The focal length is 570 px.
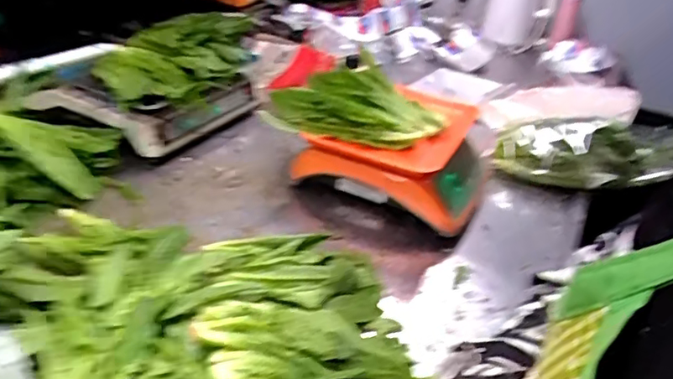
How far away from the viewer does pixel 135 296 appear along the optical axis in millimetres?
602

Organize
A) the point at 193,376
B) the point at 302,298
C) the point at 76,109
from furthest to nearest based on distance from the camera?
the point at 76,109, the point at 302,298, the point at 193,376

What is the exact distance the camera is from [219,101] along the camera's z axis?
1.043 m

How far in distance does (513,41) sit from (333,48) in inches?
19.16

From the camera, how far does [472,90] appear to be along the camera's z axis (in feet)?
5.073

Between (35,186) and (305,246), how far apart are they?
38.8cm

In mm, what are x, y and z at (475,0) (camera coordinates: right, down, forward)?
(417, -569, 1716)

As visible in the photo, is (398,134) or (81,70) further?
(81,70)

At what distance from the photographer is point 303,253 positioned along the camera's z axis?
739 millimetres

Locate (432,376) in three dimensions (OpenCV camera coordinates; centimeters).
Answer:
(10.7, 20.7, 63.4)

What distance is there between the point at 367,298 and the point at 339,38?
976 mm

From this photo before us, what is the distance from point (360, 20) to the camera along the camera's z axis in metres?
1.614

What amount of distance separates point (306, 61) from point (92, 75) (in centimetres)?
52.3

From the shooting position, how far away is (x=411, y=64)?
1.515m

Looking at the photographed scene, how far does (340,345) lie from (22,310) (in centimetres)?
32.0

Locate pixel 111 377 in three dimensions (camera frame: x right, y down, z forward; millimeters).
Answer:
(-196, 164, 498)

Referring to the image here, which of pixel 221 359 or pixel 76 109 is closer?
pixel 221 359

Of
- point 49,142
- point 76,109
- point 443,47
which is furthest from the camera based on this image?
point 443,47

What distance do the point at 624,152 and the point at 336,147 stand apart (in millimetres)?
541

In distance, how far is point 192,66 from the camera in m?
0.959

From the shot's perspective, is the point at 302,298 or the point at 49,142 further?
the point at 49,142

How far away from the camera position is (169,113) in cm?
93.2

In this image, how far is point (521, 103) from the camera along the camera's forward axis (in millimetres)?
1300
